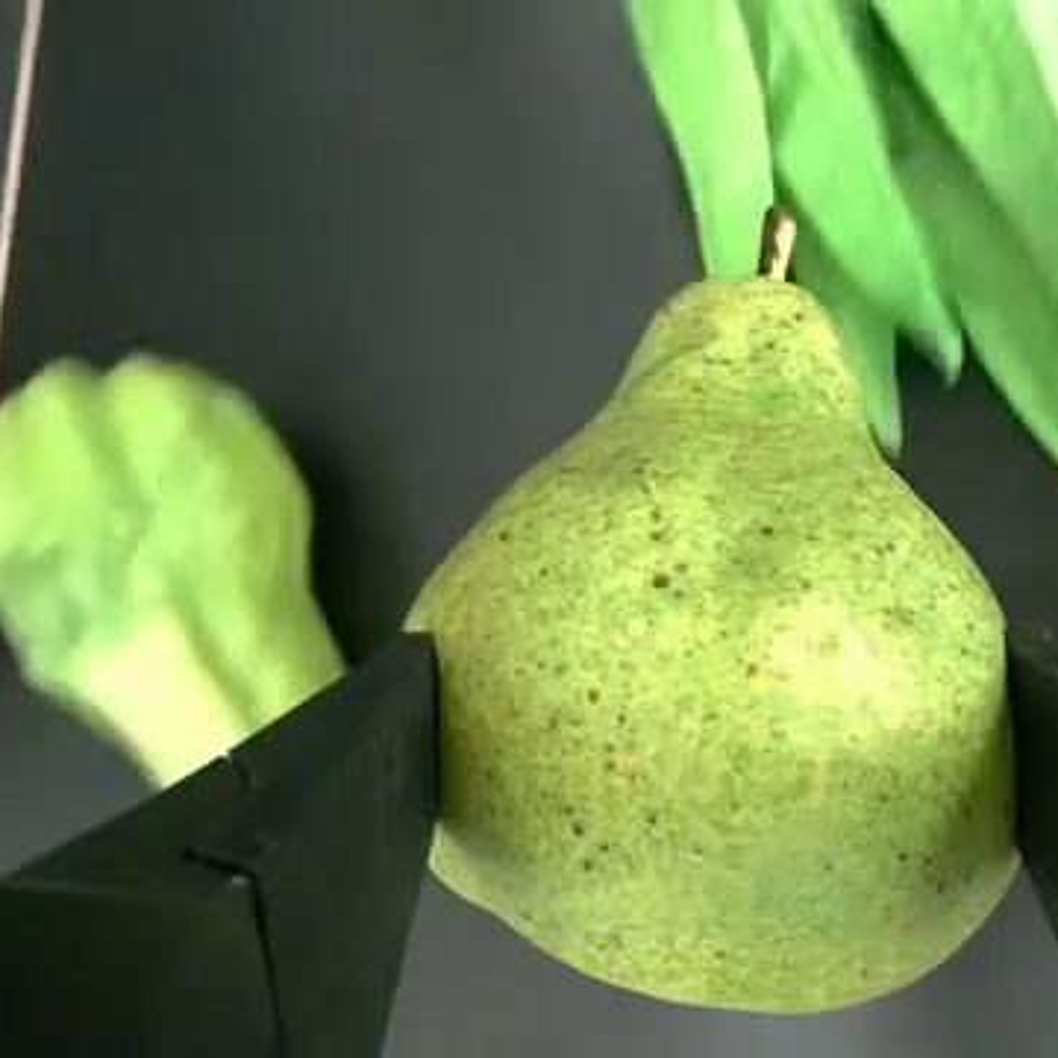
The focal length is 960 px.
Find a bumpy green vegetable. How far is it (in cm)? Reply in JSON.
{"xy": [136, 486], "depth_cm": 18.6}
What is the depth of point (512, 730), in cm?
8.8
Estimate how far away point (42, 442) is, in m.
0.19
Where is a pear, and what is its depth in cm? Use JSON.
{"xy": [709, 615], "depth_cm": 8.7}
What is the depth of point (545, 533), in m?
0.10
